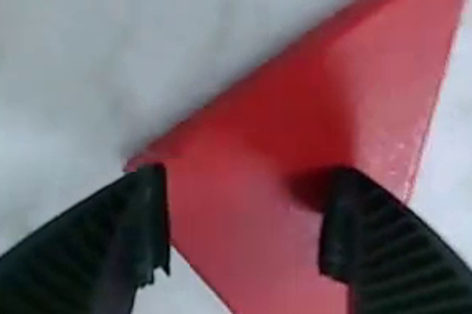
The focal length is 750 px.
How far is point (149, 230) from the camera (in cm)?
11.7
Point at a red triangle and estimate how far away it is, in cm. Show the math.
Pixel: (339, 131)
Endpoints: (190, 117), (415, 183)
Apparent size = √((415 - 190)² + (183 - 117)²) = 234 px
Actual size ≈ 4.3 cm
Depth = focal length × actual size / apparent size = 750 × 4.3 / 234 = 13.8 cm
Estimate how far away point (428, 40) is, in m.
0.127
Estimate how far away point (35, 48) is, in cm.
13.2
